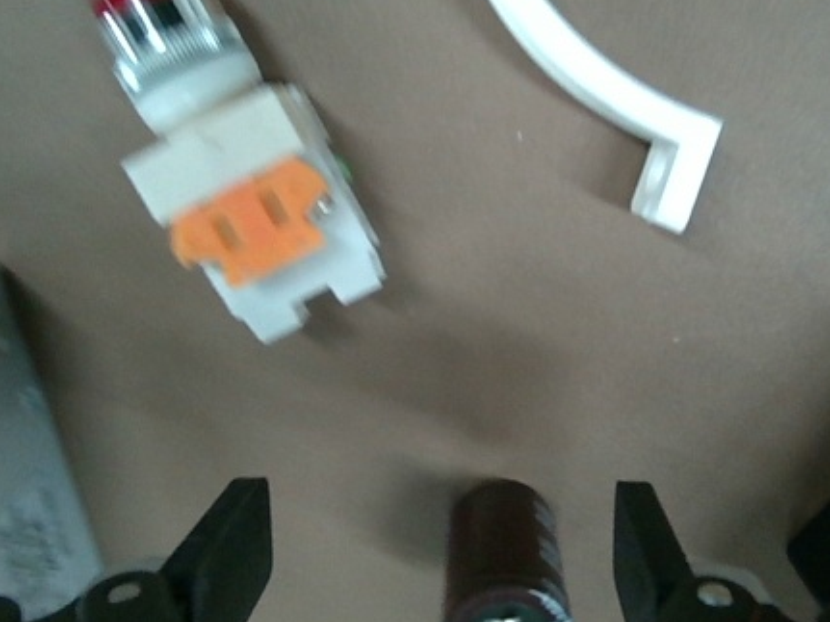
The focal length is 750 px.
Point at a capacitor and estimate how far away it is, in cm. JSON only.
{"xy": [501, 586], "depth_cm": 16.5}
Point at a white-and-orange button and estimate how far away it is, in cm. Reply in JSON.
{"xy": [235, 180], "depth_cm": 15.5}
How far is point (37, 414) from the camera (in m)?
0.19
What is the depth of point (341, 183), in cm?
16.7
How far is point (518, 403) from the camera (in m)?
0.20
